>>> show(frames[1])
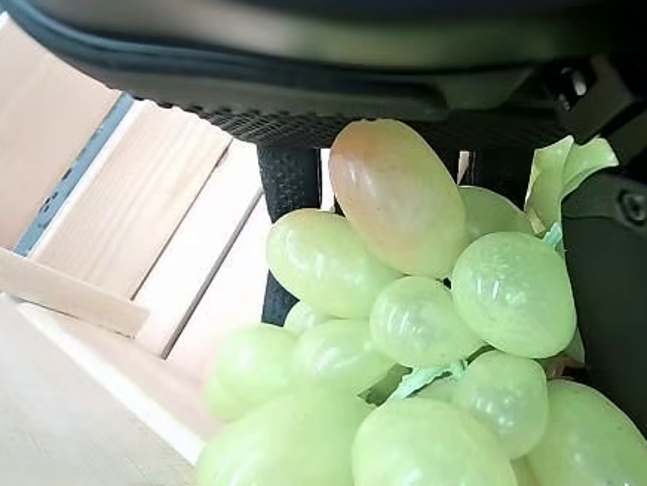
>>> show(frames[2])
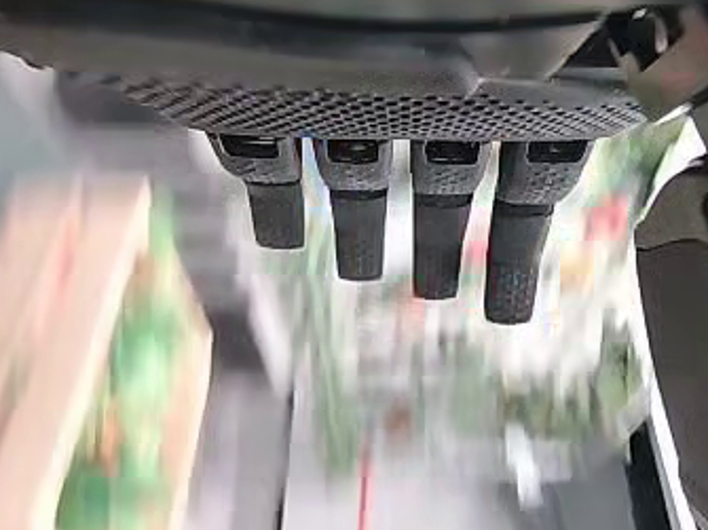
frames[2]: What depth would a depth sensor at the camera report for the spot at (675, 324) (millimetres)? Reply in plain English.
I'd estimate 76mm.
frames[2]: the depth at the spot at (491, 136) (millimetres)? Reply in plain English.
Approximately 90mm.
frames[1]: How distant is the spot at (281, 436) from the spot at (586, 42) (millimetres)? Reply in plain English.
roughly 70mm
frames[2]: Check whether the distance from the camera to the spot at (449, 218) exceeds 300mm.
No
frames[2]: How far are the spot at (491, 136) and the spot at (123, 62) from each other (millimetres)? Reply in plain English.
Looks like 48mm.
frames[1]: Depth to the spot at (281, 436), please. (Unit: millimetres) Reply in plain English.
Close to 75mm.
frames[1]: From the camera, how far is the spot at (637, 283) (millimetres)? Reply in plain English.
Somewhere near 61mm.
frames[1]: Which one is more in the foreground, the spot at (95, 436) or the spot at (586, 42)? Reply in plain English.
The spot at (586, 42).
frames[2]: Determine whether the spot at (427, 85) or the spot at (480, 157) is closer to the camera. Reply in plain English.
The spot at (427, 85) is nearer.
